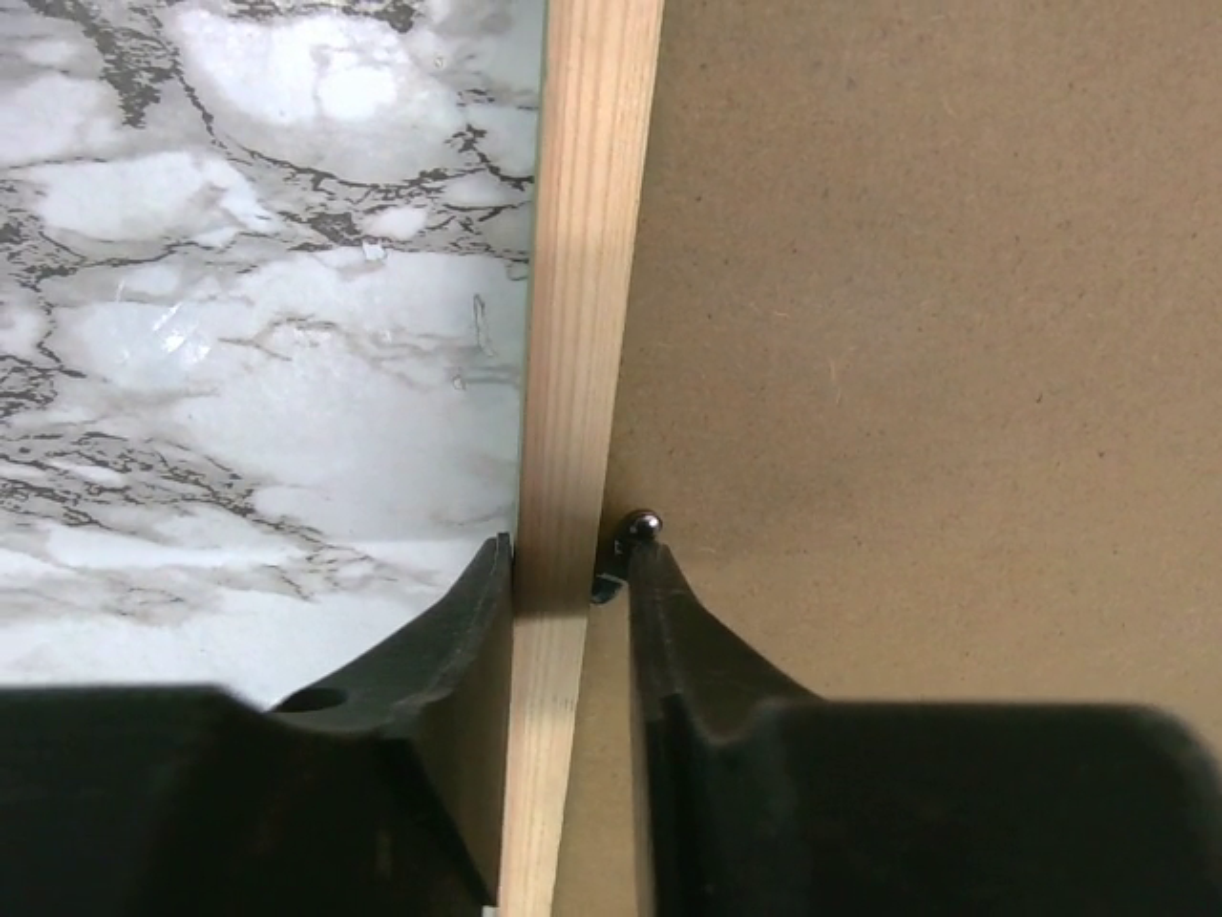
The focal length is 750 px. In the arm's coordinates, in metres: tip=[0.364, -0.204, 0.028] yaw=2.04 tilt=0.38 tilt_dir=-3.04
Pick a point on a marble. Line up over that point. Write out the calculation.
Marble: at (264, 199)
Spot straight below the gripper: (584, 561)
Error right in the picture ≈ -0.048 m
Error up in the picture ≈ 0.068 m
Picture right, in the arm's axes = (cos(yaw), sin(yaw)) = (cos(2.04), sin(2.04)) = (-0.452, 0.892)
Picture up, in the arm's axes = (-sin(yaw), cos(yaw)) = (-0.892, -0.452)
Move = error right · picture right + error up · picture up = -0.048 · (-0.452, 0.892) + 0.068 · (-0.892, -0.452) = (-0.039, -0.074) m
Target = tip + move = (0.364, -0.204) + (-0.039, -0.074) = (0.325, -0.278) m
Distance to move = √((-0.039)² + (-0.074)²) = 0.084 m
Already lined up (within 0.02 m)? 0.084 ≥ 0.02, so no
